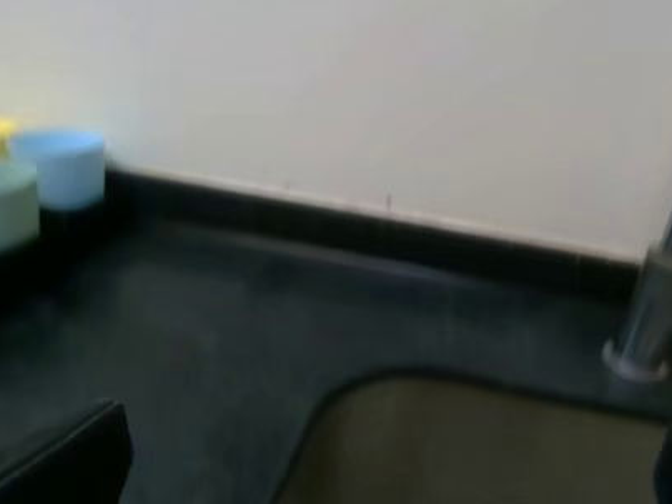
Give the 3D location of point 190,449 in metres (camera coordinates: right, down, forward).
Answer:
(-0.084, 0.116, 0.330)

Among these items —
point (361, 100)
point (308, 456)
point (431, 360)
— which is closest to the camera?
point (308, 456)

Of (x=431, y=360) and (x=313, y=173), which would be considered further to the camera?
(x=313, y=173)

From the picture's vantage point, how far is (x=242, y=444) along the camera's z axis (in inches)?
13.21

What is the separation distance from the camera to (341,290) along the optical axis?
1.669ft

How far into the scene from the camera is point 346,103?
0.503 metres

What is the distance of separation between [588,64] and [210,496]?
42.3 centimetres

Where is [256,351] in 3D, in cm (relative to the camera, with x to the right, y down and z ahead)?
(-5.8, 7.5, 41.8)

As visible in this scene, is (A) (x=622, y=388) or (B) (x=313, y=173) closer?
(A) (x=622, y=388)

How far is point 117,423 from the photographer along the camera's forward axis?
0.094m

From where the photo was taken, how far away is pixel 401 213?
0.533m

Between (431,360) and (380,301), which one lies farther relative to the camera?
(380,301)

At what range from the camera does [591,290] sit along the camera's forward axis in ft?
1.623

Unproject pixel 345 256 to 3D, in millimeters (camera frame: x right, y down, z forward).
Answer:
(11, 5, 551)

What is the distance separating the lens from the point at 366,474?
32.2 centimetres

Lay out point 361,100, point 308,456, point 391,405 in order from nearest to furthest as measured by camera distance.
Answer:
point 308,456 < point 391,405 < point 361,100

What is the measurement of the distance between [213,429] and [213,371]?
0.058 metres

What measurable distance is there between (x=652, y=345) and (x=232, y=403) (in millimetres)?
311

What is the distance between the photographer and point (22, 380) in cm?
38.0

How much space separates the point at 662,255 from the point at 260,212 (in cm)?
36.5

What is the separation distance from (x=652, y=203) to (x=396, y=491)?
0.346m

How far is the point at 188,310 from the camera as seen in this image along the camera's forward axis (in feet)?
1.527

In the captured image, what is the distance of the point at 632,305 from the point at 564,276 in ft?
0.339
